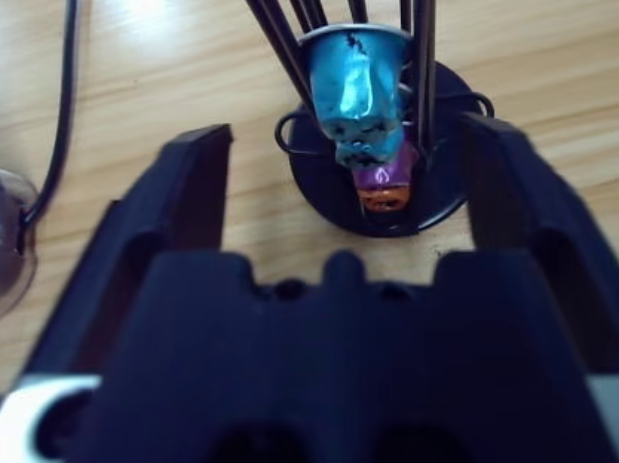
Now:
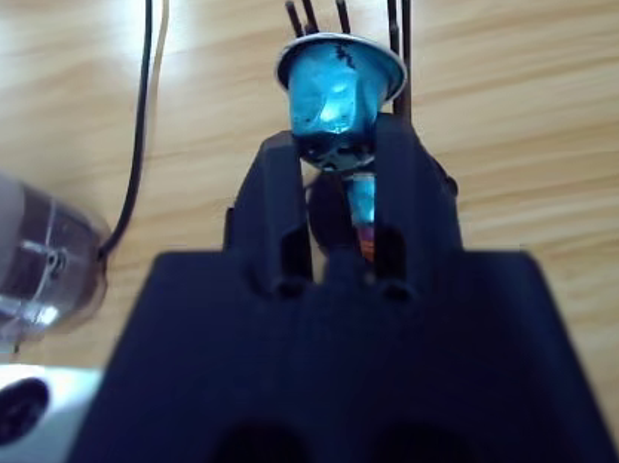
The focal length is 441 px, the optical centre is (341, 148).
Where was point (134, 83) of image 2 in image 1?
[61, 3]
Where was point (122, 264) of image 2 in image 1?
[54, 236]
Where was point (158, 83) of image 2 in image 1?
[91, 0]
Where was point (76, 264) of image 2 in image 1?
out of view
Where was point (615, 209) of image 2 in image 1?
out of view
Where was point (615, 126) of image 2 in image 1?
out of view
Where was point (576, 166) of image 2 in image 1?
out of view
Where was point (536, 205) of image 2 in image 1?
[600, 129]
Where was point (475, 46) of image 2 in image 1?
out of view
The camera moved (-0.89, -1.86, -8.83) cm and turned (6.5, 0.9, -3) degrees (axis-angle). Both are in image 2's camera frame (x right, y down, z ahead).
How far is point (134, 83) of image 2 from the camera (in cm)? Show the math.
In image 1: (61, 3)
Lens distortion: small
Corrected for the turn = (61, 3) rotated by (-6.5, -0.9, 3) degrees = (67, 41)
Disparity in x = 67 - 134 = -67 px
Pixels from centre = 67 - 341 = -274 px
Depth = (focal length * move right - pixels from centre * move ahead) / disparity = (441 * (-0.89) - (-274) * (-8.83)) / (-67) = (-392.49 - 2419.42) / (-67) = -2811.91 / (-67) = 42.0 cm
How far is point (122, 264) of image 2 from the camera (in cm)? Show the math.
In image 1: (54, 236)
Lens distortion: small
Corrected for the turn = (54, 236) rotated by (-6.5, -0.9, 3) degrees = (30, 275)
Disparity in x = 30 - 122 = -92 px
Pixels from centre = 30 - 341 = -311 px
Depth = (focal length * move right - pixels from centre * move ahead) / disparity = (441 * (-0.89) - (-311) * (-8.83)) / (-92) = (-392.49 - 2746.13) / (-92) = -3138.62 / (-92) = 34.1 cm
